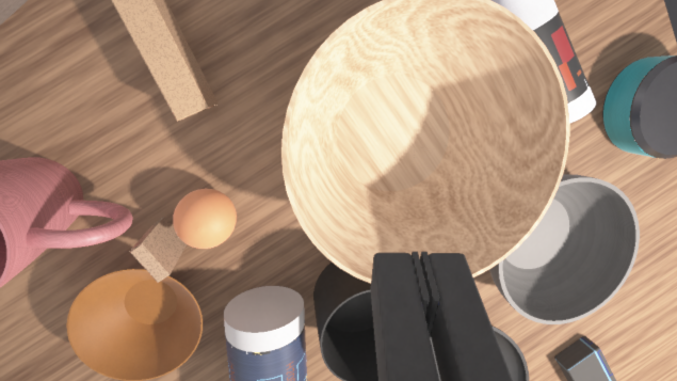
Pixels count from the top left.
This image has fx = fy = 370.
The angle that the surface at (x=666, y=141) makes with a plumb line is 90 deg.
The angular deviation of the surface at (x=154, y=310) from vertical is 90 deg.
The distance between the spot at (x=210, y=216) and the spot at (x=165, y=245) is 0.043 m.
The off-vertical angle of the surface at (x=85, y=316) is 37 deg.
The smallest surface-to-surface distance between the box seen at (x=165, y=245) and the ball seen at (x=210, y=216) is 0.010 m.
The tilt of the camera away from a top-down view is 19 deg.
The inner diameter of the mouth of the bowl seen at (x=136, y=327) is 0.087 m.
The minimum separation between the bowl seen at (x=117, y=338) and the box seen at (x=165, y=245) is 0.003 m.
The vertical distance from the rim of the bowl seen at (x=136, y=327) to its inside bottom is 0.031 m.
